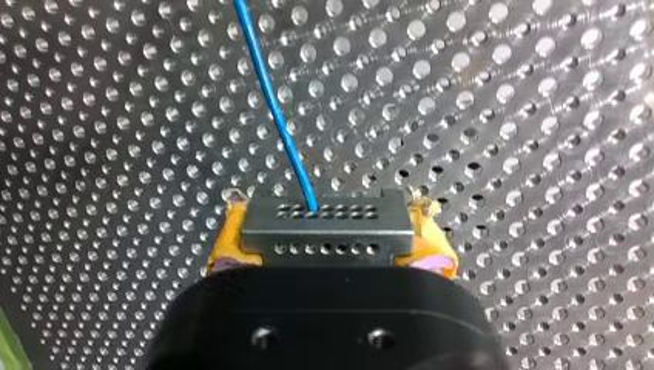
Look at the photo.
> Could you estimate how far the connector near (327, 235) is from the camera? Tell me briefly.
The range from the camera to the connector near (327, 235) is 4.4 in.
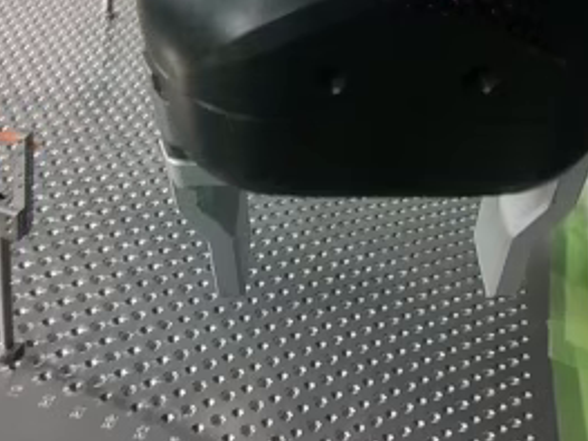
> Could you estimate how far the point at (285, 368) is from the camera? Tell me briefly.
The range from the camera to the point at (285, 368) is 18.7 in.
